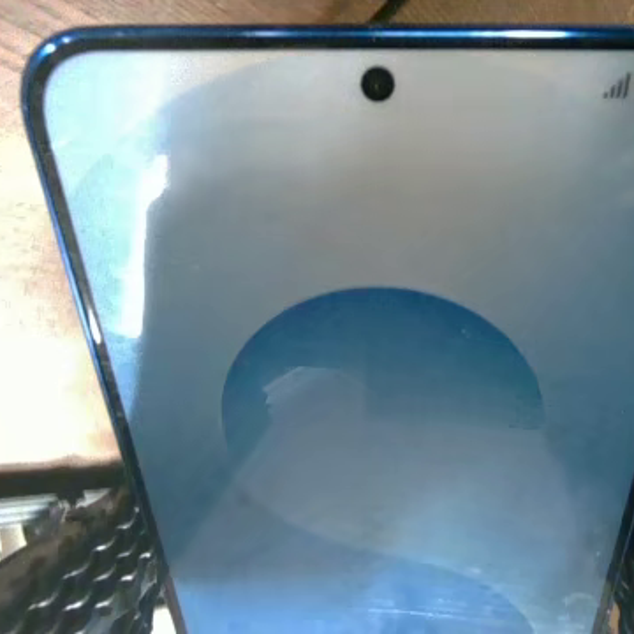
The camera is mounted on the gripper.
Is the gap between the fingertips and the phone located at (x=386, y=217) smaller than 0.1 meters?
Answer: yes
